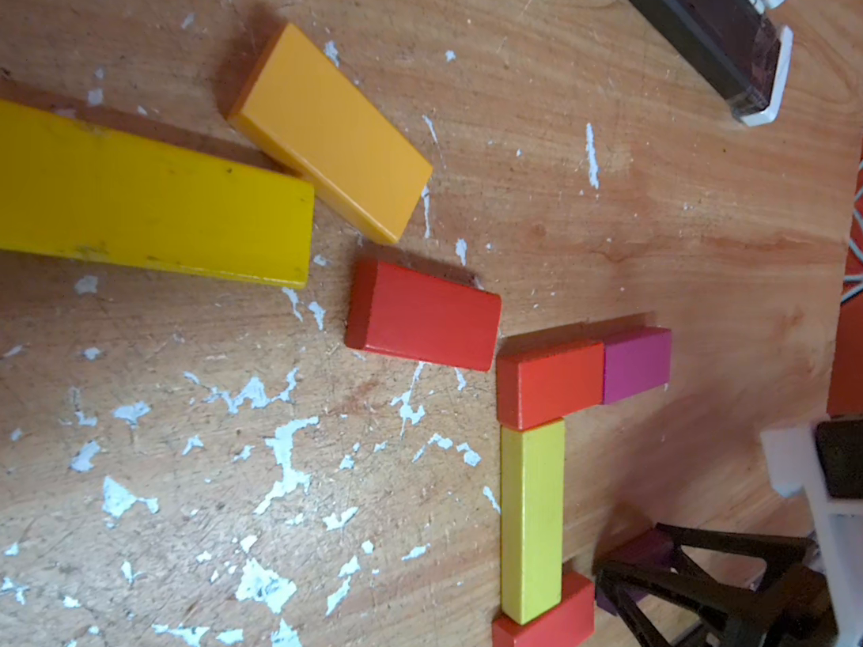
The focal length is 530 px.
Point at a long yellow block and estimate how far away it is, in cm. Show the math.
Location: (530, 448)
Edge pixels: (533, 429), (533, 618)
Apparent size = 618 - 429 = 189 px
Actual size: about 8.8 cm
Depth = focal length * actual size / apparent size = 530 * 8.8 / 189 = 24.7 cm
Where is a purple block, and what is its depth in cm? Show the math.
Location: (635, 349)
Edge pixels: (637, 330), (637, 394)
Apparent size = 394 - 330 = 64 px
Actual size: about 3.1 cm
Depth = focal length * actual size / apparent size = 530 * 3.1 / 64 = 25.7 cm
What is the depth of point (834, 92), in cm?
40.2
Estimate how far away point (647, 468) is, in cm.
32.1
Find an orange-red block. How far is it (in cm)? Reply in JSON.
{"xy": [530, 646], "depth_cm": 25.3}
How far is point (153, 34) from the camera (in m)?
0.140
